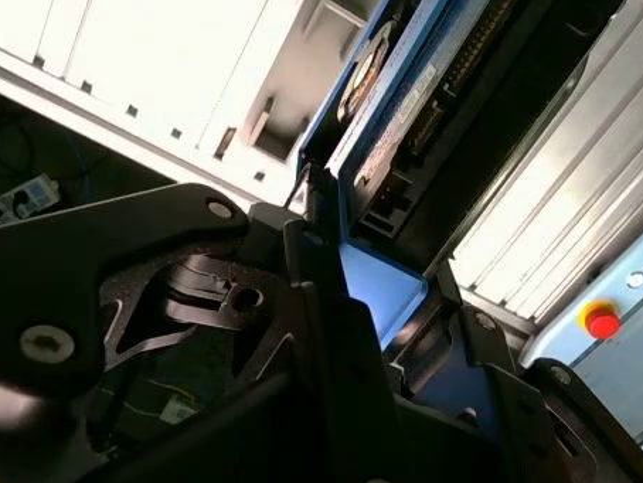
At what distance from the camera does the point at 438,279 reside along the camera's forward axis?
13.5 cm

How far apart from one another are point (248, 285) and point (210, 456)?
45mm

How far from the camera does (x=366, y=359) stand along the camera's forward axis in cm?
8.6

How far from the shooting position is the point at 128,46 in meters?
0.455

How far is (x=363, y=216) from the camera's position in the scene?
0.132 meters

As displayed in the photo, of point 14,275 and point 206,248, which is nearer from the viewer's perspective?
point 14,275

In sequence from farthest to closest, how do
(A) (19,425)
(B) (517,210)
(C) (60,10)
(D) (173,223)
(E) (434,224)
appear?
(B) (517,210)
(C) (60,10)
(E) (434,224)
(D) (173,223)
(A) (19,425)

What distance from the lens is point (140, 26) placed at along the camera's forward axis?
44.8 cm

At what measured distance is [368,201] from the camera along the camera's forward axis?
0.132m

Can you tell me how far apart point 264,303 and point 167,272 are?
0.066 ft

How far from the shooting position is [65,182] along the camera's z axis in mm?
1381

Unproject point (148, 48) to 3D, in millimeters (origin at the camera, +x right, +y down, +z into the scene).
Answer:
(-138, -153, 456)

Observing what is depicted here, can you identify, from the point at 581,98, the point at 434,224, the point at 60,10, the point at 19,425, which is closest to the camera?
the point at 19,425

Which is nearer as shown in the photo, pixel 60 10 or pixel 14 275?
pixel 14 275

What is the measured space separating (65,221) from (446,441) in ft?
0.222

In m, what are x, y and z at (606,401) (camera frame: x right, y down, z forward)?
(0.308, 0.173, 0.588)

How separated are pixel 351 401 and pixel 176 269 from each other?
0.043 m

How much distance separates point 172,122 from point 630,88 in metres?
0.389

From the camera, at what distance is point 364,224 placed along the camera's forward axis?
13.3cm

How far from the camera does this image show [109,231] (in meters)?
0.089

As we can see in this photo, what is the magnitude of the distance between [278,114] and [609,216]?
32.4 centimetres

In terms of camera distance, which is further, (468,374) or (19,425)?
(468,374)

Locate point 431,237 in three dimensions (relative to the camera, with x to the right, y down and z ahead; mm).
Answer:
(26, -1, 133)
